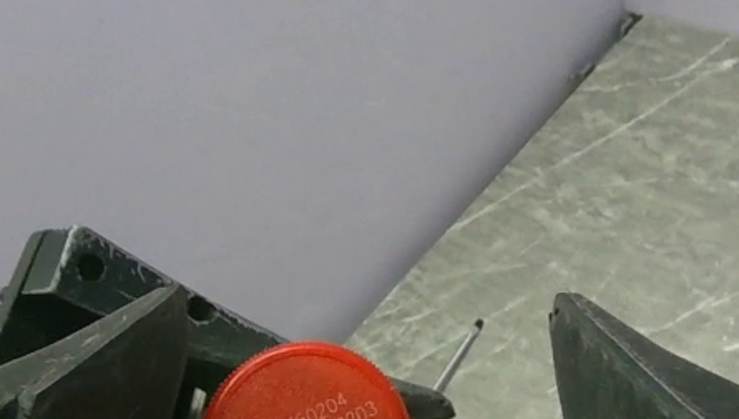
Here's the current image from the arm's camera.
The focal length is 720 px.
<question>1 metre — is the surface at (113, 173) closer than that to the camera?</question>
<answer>yes</answer>
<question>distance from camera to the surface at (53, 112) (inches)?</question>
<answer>Roughly 21.0 inches.</answer>
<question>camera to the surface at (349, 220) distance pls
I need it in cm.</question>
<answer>73.7 centimetres, roughly.</answer>
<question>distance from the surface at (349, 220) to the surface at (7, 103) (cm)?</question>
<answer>Roughly 33.5 centimetres.</answer>
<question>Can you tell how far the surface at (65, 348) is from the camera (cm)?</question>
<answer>Around 11.1 centimetres.</answer>
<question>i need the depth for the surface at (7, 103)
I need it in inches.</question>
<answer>Looks like 20.1 inches.</answer>
